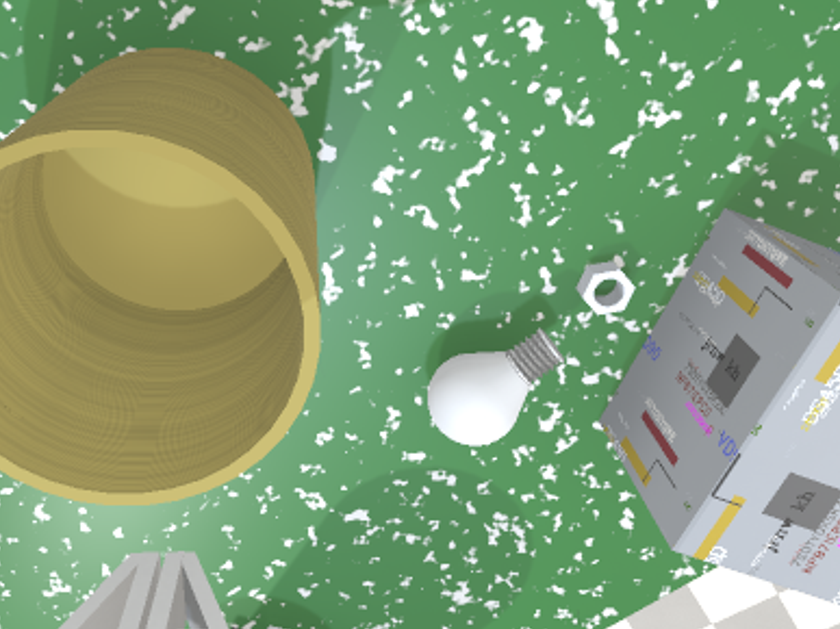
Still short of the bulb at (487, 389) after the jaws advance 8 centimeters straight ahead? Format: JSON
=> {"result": true}
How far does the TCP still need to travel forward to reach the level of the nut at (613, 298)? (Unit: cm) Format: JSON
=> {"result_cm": 13}
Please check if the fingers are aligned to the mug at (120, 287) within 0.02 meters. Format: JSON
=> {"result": false}
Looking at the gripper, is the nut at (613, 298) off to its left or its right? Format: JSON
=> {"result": "right"}
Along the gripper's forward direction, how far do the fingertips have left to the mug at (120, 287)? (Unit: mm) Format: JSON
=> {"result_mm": 127}
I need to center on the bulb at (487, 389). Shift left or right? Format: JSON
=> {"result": "right"}
